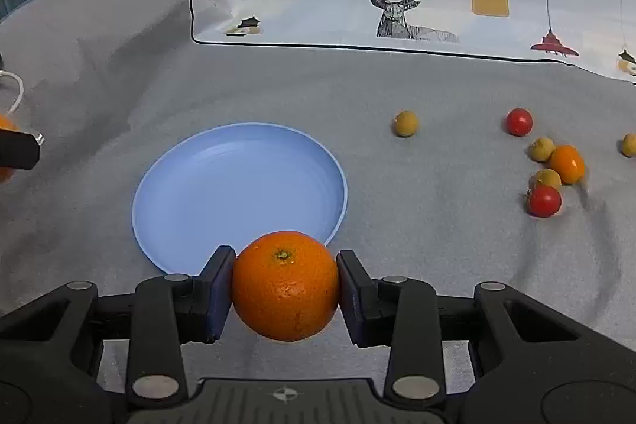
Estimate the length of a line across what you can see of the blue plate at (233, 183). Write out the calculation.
Physical size ≈ 19.9 cm
Opposite edges: (132, 218), (341, 169)
Apparent size = √((341 - 132)² + (218 - 169)²) = 215 px
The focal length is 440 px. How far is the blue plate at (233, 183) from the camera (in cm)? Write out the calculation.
Distance = focal length × physical size / apparent size = 440 × 19.9 / 215 = 40.7 cm
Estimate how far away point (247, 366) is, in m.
0.303
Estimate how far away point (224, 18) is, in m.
0.715
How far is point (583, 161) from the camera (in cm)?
37.9
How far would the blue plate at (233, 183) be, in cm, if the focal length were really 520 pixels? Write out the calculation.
Distance = focal length × physical size / apparent size = 520 × 19.9 / 215 = 48.1 cm
